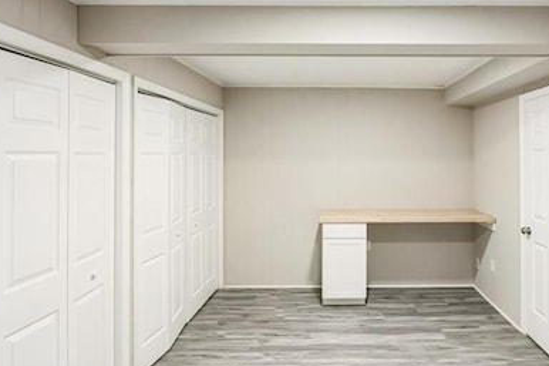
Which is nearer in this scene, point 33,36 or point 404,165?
point 33,36

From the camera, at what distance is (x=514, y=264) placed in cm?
380

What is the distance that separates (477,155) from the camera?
476cm

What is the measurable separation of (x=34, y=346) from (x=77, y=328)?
344 millimetres

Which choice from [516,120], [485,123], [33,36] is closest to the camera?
[33,36]

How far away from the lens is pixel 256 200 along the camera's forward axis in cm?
522

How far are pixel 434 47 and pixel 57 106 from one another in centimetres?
188

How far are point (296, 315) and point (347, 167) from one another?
1733 mm

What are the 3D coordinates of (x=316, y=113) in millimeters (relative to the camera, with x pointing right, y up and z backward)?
(497, 800, -5050)

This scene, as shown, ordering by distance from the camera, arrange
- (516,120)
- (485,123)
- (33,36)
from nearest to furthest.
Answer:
1. (33,36)
2. (516,120)
3. (485,123)

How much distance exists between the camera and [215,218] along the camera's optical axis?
5020 millimetres

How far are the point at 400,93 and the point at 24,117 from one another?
3902 millimetres

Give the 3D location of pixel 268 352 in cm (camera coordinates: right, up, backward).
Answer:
(-3, -131, -356)

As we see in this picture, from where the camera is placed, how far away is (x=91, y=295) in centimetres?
265

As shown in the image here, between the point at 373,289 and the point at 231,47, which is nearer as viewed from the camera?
the point at 231,47

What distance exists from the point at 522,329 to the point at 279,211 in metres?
2.76

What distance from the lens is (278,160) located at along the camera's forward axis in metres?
5.15

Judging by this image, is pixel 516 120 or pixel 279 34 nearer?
pixel 279 34

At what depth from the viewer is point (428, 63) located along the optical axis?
3653mm

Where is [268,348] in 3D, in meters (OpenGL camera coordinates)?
(-0.03, -1.30, -3.64)

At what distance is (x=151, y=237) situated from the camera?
3.37 metres

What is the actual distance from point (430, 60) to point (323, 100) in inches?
65.4

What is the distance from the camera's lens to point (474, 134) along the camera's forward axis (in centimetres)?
484
